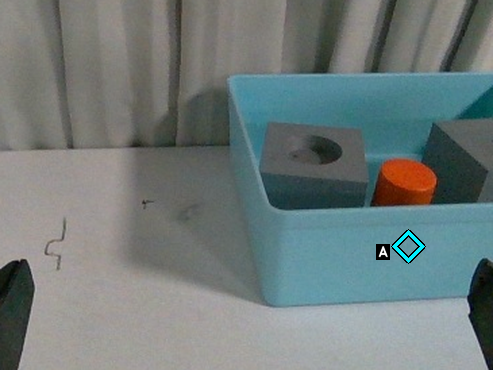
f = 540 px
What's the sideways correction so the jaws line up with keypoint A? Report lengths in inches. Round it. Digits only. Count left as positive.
-6
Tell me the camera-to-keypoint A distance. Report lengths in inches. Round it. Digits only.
15
